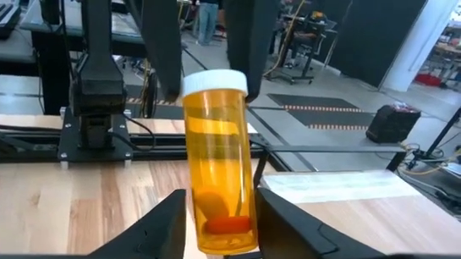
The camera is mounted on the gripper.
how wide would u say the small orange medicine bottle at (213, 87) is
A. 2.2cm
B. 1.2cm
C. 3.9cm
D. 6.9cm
A. 2.2cm

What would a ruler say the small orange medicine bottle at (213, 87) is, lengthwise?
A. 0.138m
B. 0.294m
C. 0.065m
C. 0.065m

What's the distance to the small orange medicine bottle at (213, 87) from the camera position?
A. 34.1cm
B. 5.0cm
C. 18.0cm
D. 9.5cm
D. 9.5cm

